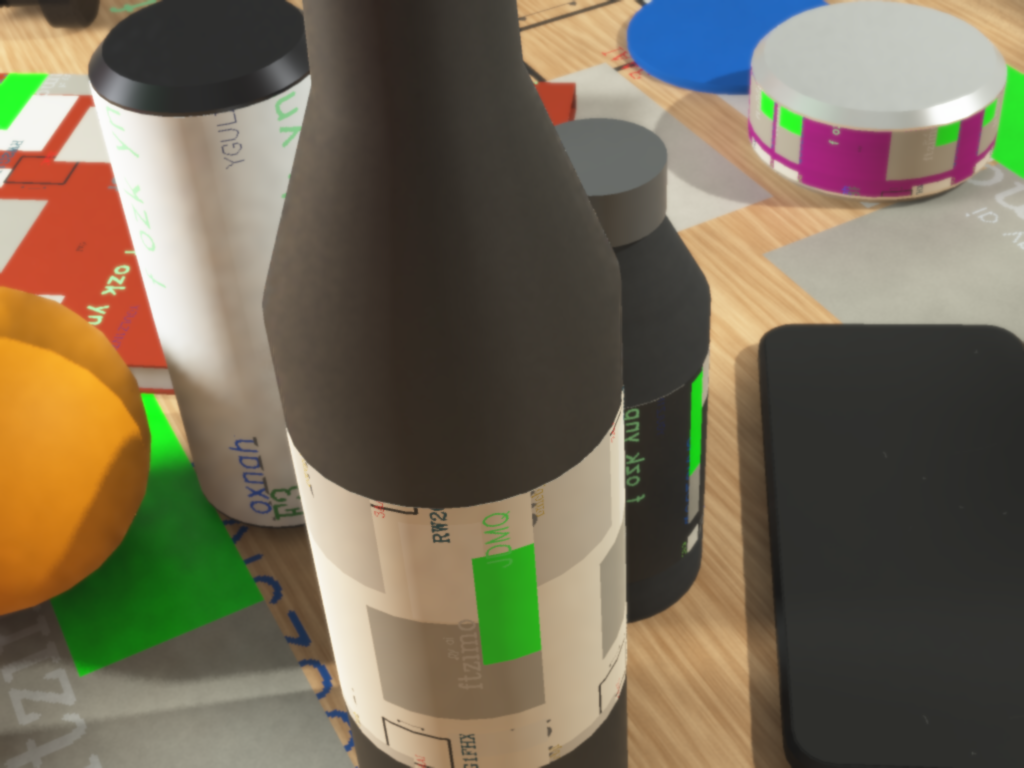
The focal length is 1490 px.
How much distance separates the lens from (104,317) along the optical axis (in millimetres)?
458

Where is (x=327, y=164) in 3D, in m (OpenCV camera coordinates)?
(-0.027, -0.032, 0.219)

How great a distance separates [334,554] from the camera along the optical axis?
26.2 cm

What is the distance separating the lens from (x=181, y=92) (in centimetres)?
31.3

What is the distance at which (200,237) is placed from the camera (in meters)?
0.334

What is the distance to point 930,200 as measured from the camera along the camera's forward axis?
49.9cm

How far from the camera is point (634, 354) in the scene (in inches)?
12.37

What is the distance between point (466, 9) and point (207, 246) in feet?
0.484

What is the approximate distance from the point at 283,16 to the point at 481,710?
16.1 cm

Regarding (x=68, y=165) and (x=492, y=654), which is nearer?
(x=492, y=654)

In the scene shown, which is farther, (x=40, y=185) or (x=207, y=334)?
(x=40, y=185)

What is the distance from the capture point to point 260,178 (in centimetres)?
32.7

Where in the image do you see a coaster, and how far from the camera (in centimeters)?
(706,40), 58.3 centimeters

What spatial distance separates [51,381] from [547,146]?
0.169 m

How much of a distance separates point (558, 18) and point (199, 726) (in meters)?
0.361

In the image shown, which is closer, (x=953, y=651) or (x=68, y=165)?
(x=953, y=651)

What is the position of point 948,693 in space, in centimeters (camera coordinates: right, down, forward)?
(9.9, 7.0, 33.7)

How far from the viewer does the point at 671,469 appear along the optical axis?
0.340 meters
